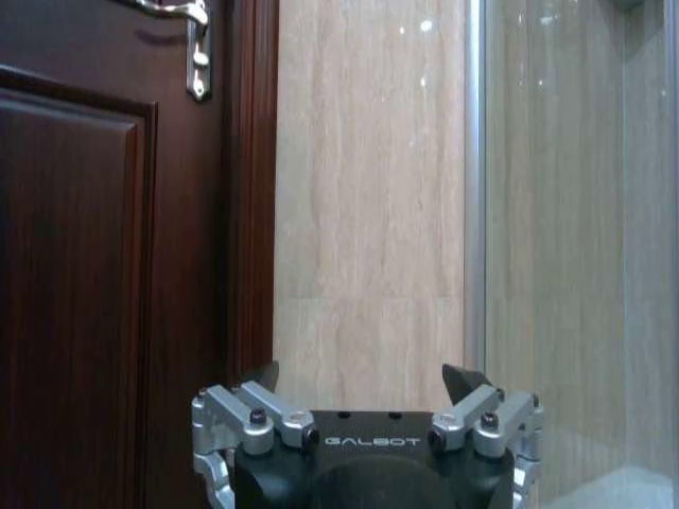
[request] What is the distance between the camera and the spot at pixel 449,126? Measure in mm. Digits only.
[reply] 830
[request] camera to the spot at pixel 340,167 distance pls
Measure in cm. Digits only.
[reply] 68
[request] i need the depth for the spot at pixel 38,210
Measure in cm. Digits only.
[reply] 53
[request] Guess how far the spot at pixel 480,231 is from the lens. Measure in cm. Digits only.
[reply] 81
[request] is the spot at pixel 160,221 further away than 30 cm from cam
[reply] Yes
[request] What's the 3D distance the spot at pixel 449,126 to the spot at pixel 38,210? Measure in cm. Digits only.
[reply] 81
